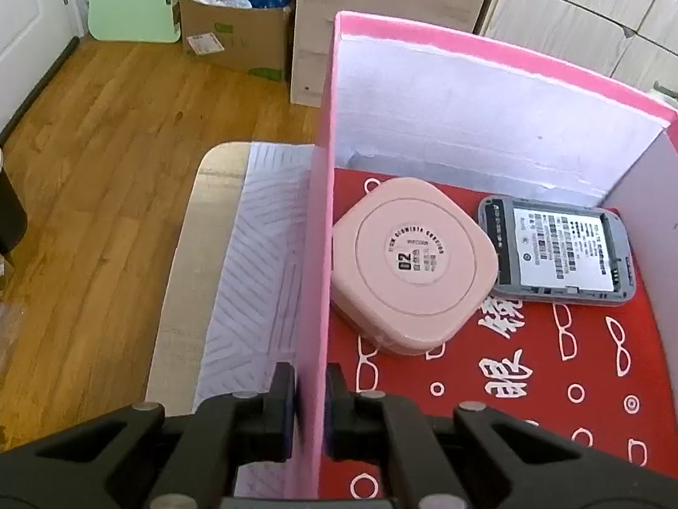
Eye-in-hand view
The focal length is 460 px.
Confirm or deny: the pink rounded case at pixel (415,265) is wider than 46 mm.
yes
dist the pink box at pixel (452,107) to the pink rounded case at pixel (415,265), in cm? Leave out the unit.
8.6
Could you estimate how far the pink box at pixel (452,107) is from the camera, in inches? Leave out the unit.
8.4
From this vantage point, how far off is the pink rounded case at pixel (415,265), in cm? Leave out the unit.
19.8
